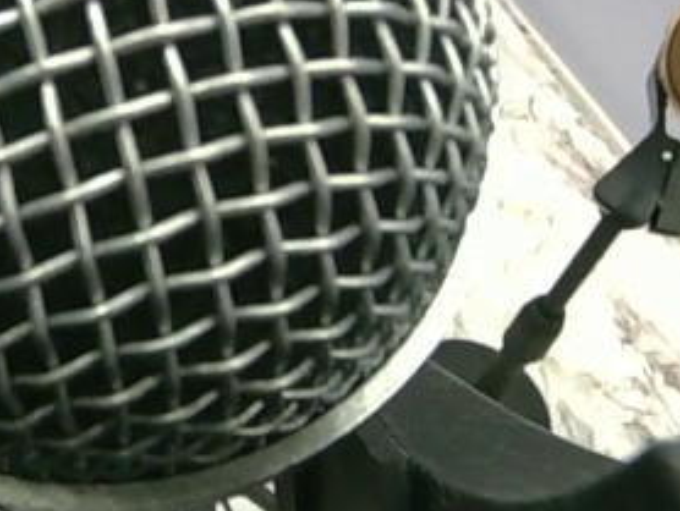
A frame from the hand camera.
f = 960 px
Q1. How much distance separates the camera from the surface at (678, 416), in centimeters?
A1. The depth is 71.2 cm.

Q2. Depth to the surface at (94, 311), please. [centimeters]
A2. Roughly 6.3 cm from the viewpoint.

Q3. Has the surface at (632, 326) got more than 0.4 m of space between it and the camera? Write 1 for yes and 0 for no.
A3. 1

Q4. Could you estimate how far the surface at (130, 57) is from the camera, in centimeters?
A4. It's roughly 6.1 cm from the lens.

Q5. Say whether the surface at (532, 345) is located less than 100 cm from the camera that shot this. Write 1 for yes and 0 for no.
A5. 1

